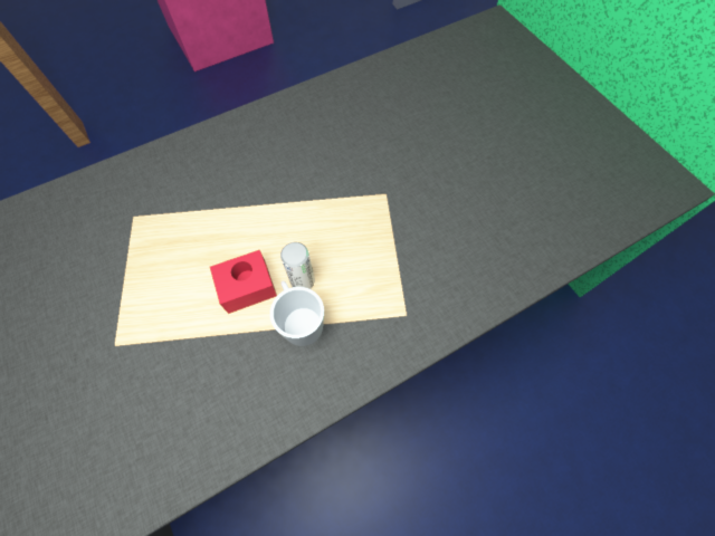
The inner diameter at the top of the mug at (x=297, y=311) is 9 centimetres.
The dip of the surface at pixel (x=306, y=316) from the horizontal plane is 1 deg.
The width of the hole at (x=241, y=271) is 4 centimetres.
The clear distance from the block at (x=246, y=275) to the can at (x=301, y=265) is 3 centimetres.
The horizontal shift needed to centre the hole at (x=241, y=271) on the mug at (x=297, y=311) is 16 centimetres.
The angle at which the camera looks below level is 65 deg.
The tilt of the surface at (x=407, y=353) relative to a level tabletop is 0 deg.
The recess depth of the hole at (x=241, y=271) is 5 centimetres.
